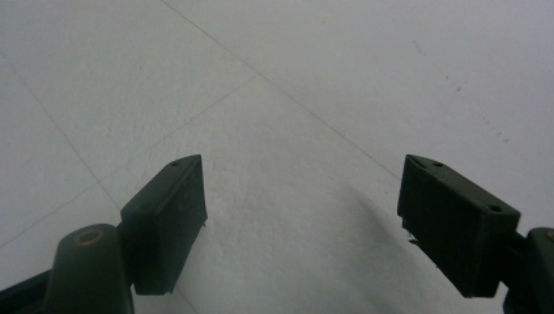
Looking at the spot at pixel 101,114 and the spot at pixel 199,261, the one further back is the spot at pixel 101,114.
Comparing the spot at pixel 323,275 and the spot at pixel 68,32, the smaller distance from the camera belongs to the spot at pixel 323,275.
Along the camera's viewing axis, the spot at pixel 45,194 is 116 millimeters out.
